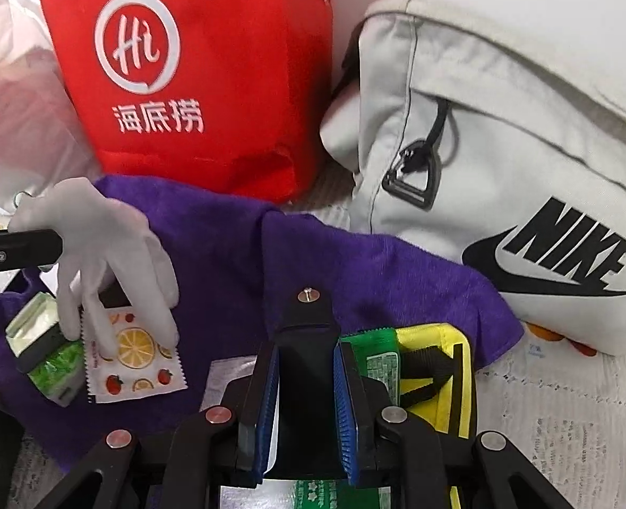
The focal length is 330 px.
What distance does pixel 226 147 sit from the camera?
0.757 ft

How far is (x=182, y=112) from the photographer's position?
0.214m

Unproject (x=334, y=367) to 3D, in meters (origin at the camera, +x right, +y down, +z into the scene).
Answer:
(0.008, 0.041, 0.114)

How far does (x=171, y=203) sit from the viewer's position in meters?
0.238

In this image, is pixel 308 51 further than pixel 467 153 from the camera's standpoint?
Yes

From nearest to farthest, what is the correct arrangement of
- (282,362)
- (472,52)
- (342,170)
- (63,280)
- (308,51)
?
(282,362), (472,52), (63,280), (308,51), (342,170)

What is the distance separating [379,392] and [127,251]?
0.514 feet

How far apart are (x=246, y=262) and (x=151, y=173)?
144mm

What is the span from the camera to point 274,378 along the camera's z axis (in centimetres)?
10.0

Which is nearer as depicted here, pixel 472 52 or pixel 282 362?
pixel 282 362

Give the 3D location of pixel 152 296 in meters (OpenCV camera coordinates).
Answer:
(-0.094, 0.024, 0.175)

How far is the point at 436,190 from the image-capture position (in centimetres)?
17.6

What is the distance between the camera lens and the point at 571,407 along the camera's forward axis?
0.519 ft

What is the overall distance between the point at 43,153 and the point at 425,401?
395mm

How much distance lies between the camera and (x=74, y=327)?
0.162 meters

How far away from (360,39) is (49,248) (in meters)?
0.218

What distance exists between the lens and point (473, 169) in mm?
162

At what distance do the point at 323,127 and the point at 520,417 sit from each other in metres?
0.243

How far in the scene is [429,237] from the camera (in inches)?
7.71

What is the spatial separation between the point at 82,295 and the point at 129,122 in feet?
0.500

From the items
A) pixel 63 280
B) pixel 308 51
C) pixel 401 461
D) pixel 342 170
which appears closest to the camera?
pixel 401 461

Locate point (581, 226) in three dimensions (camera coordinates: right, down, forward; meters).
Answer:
(0.155, -0.018, 0.142)
